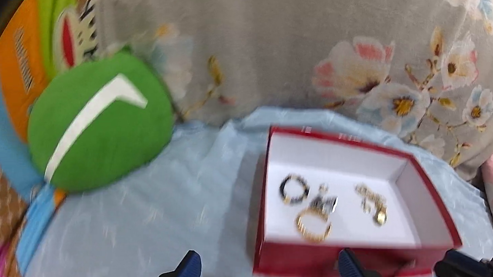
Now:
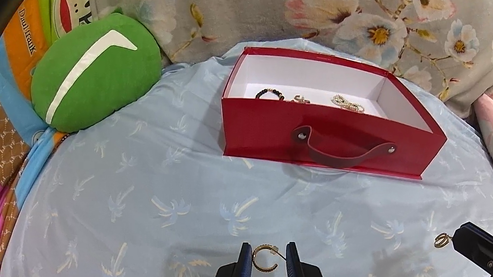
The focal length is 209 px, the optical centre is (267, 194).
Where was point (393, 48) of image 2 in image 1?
[414, 119]
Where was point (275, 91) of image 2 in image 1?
[299, 178]
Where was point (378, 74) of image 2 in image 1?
[401, 158]
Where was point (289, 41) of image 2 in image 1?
[314, 112]
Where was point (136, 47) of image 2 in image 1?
[145, 103]
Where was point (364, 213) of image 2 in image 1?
out of view
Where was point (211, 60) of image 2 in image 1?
[229, 128]
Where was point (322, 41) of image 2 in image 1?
[346, 111]
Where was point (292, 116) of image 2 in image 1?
[332, 254]
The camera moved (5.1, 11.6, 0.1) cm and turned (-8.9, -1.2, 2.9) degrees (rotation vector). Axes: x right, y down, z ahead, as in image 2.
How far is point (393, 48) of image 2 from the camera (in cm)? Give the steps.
In image 1: (414, 119)
Lens distortion: too large to triangulate
Depth ≈ 41.1 cm
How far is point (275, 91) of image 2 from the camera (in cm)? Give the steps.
In image 1: (299, 178)
Lens distortion: too large to triangulate
Depth ≈ 39.0 cm
